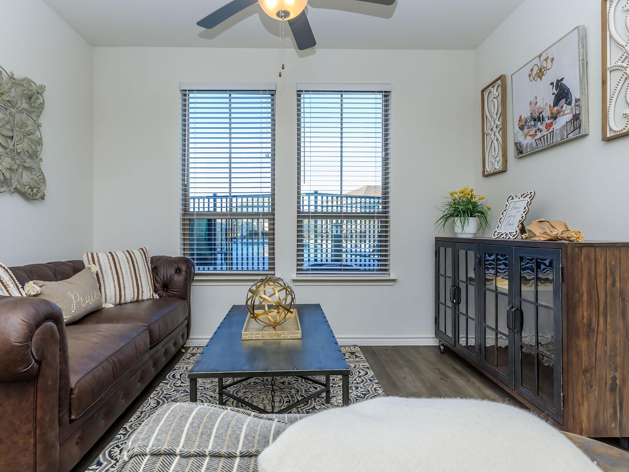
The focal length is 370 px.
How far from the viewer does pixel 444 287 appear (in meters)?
3.22

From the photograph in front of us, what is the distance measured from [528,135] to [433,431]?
9.67 feet

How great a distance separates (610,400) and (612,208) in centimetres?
98

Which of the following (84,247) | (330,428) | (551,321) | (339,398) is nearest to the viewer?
(330,428)

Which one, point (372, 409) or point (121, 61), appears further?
point (121, 61)

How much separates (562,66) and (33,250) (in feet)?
12.3

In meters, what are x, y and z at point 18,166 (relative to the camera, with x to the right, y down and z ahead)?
(-1.97, -0.46, 2.39)

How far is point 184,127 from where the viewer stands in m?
3.45

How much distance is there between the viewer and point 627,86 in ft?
6.35

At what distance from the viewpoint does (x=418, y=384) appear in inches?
102

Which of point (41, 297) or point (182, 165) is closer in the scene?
point (41, 297)

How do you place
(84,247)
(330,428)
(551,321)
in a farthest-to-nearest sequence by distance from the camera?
(84,247)
(551,321)
(330,428)

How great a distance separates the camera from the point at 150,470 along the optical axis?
41 centimetres

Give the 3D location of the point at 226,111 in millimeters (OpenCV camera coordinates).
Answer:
(-834, -1174, 3463)

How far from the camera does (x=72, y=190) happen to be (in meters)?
3.07

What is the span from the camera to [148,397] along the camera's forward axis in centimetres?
233

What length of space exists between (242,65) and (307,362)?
2.86 meters

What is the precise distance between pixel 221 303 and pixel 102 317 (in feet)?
4.09

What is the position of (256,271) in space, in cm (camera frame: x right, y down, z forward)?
(-55, 34, 347)

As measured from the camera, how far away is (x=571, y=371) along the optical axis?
1.82m

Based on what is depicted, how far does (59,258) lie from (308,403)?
228cm

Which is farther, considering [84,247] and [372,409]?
[84,247]

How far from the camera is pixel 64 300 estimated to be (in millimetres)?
2112
